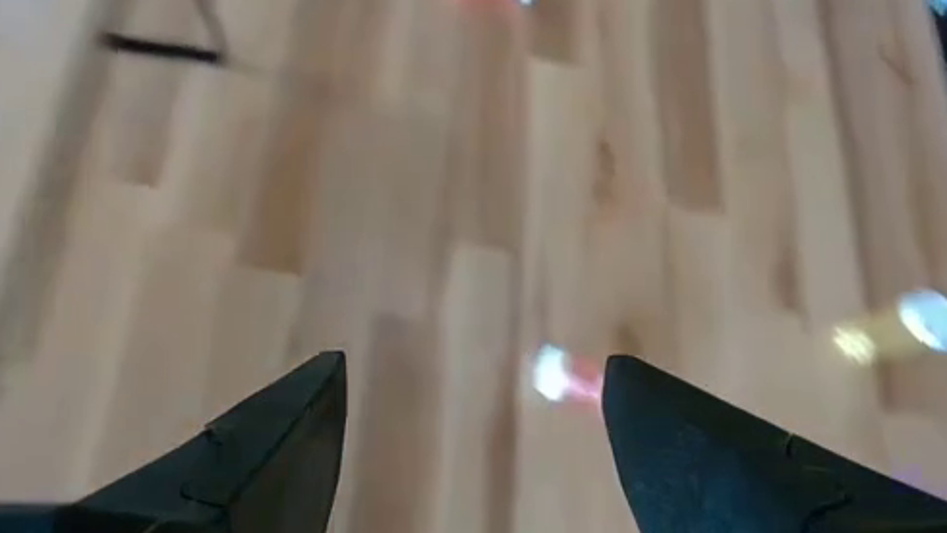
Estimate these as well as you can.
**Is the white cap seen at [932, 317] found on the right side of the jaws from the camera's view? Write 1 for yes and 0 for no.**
1

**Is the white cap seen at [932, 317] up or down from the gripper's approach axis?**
down

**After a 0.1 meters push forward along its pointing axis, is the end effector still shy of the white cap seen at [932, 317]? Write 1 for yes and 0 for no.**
1

